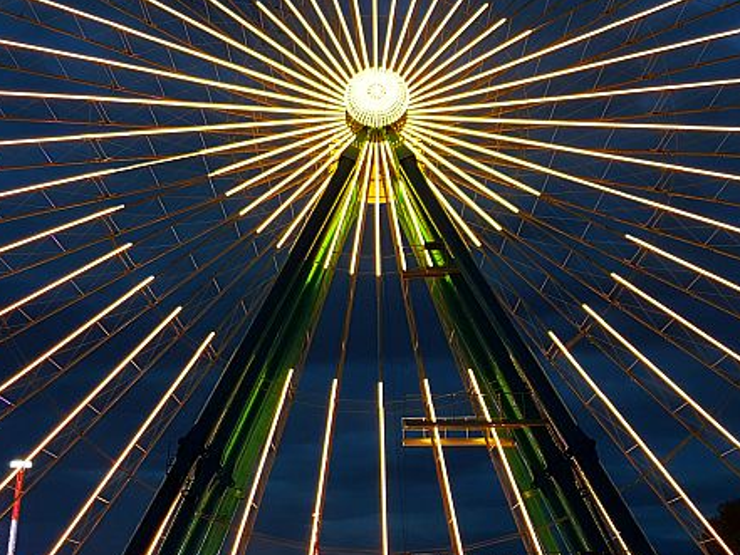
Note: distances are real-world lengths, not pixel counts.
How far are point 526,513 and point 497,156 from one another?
6.63 meters

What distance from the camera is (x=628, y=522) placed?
19.2 m

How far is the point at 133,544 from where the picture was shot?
19.0 metres

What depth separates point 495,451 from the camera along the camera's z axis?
22368mm

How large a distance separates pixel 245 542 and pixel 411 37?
399 inches

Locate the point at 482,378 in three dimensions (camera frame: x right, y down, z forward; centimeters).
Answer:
(204, 183, 2130)

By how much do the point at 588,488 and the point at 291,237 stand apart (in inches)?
291

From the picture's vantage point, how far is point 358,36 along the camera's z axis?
2140cm

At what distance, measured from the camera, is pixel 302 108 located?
21.7m

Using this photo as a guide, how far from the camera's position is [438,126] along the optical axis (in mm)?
21909

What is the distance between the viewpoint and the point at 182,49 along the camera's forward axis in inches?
822

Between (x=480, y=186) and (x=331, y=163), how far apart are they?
2948mm

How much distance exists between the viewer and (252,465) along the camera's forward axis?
21793mm

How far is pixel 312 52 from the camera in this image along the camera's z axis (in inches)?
846

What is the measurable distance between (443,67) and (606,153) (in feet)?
11.1

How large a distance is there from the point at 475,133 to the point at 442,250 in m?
2.35

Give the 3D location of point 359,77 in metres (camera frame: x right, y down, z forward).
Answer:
(-0.19, -3.73, 21.48)

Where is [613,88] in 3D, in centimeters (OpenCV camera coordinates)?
(441, -344, 2103)
